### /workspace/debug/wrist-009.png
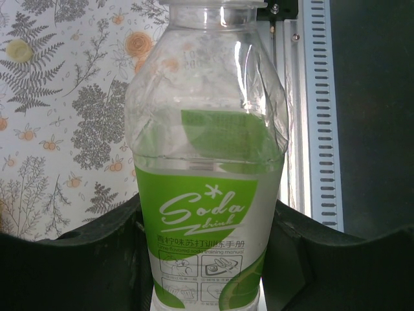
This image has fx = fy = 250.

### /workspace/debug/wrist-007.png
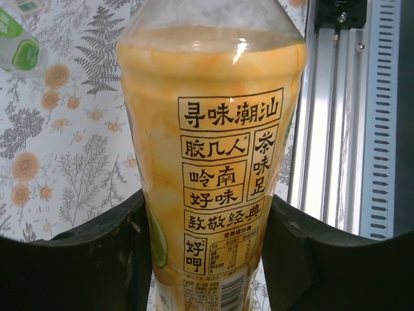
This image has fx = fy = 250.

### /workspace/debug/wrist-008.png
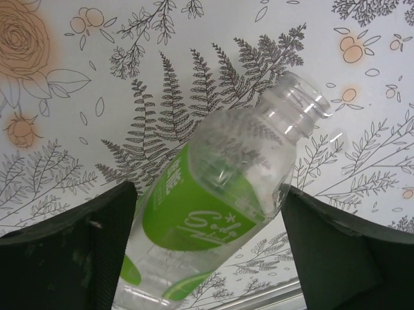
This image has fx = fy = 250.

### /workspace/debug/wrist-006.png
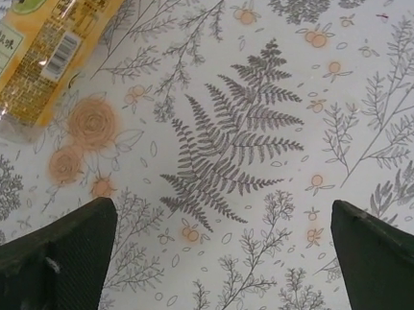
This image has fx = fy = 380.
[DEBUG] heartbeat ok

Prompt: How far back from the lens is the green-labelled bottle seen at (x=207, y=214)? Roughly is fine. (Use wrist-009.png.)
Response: 3 in.

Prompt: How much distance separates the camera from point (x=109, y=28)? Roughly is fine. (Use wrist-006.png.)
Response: Roughly 13 in from the viewpoint.

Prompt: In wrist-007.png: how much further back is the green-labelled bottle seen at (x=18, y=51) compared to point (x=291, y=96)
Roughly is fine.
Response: By about 11 in.

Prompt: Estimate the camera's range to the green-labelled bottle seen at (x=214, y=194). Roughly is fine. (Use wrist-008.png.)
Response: The depth is 4 in.

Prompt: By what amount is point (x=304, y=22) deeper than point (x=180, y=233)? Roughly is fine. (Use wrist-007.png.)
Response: Roughly 12 in.

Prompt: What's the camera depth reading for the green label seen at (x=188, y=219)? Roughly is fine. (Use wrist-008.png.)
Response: Roughly 5 in from the viewpoint.

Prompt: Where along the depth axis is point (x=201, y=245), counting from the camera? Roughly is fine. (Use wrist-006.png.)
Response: The camera is 12 in from point (x=201, y=245).

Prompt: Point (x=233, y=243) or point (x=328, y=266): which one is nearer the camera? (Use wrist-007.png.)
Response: Point (x=328, y=266) is closest.

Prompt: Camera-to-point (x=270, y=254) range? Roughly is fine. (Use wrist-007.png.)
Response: Estimated at 4 in.

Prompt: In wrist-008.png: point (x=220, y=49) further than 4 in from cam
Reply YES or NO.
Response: YES

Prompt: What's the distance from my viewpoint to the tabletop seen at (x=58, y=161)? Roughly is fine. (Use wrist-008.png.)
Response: Looks like 7 in.

